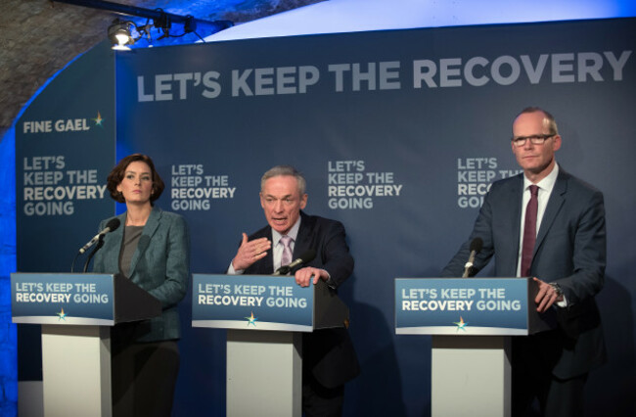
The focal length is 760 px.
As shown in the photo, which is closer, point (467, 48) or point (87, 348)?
point (87, 348)

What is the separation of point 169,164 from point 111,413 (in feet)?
8.47

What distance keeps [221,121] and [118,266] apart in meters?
2.06

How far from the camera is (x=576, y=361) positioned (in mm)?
3227

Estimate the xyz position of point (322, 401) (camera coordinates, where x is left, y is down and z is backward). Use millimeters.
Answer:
(-20, 887, -3492)

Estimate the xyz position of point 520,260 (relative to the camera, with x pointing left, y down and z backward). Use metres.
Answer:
(-0.90, 0.23, -3.40)

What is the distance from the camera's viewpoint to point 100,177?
567 centimetres

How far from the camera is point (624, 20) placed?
5.00 meters

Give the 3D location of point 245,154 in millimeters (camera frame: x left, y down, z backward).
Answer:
(525, -391, -5477)

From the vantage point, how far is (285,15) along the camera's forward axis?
5.90 metres

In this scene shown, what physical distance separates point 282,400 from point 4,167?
3.78 meters

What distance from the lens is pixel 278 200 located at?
3.67 m

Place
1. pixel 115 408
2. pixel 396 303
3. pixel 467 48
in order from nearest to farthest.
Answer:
pixel 396 303 → pixel 115 408 → pixel 467 48

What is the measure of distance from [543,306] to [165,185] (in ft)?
11.1

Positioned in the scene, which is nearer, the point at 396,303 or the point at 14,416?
the point at 396,303

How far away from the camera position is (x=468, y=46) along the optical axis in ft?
17.0

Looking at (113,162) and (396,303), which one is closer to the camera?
(396,303)

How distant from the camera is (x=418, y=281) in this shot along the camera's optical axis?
284 cm

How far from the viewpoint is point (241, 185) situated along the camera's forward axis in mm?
5477

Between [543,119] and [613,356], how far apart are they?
2194 mm

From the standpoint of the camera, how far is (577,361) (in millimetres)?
3227

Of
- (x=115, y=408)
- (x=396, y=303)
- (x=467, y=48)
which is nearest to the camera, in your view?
(x=396, y=303)

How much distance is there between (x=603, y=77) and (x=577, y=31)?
35 cm
